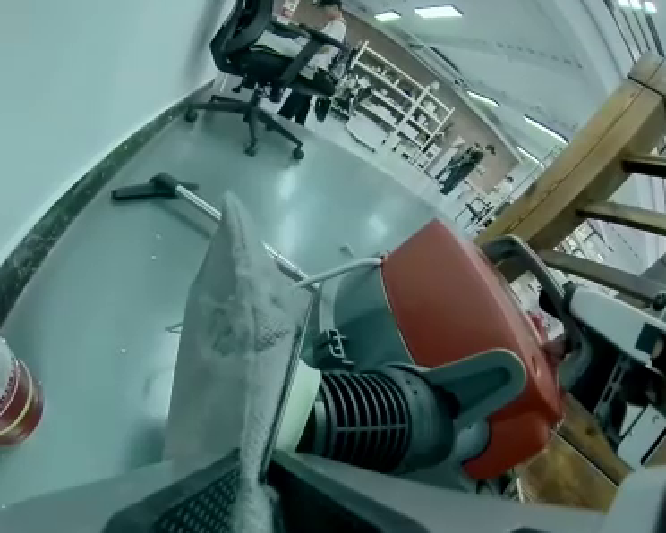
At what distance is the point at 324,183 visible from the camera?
1563 mm

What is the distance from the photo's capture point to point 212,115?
1.45 m

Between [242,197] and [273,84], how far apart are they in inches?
29.24

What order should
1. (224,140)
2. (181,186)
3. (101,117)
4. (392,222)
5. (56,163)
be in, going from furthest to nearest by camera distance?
(392,222)
(224,140)
(181,186)
(101,117)
(56,163)

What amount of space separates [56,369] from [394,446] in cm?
49.4

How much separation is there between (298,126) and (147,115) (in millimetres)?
1717

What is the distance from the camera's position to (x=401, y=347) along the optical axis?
7.21 inches

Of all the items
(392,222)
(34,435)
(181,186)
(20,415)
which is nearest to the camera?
(20,415)

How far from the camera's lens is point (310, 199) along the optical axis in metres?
1.28

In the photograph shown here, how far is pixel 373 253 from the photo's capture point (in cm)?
127.5

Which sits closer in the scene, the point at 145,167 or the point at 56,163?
the point at 56,163

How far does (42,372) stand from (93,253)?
0.29 m

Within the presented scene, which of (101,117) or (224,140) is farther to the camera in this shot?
(224,140)

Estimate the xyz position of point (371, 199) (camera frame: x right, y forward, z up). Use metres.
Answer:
(0.261, 1.877, 0.448)

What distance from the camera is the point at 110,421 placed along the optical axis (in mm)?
271

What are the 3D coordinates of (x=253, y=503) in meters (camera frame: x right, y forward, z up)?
(-0.025, 0.074, -0.089)

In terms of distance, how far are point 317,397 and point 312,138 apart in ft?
7.91

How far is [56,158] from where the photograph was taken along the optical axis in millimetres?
338

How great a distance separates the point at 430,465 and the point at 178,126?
148.6 centimetres

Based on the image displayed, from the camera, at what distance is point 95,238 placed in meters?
0.47

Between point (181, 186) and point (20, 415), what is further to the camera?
point (181, 186)

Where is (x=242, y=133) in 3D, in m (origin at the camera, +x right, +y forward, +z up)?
(-0.475, 1.463, 0.784)

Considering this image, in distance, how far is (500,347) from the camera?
14.5cm
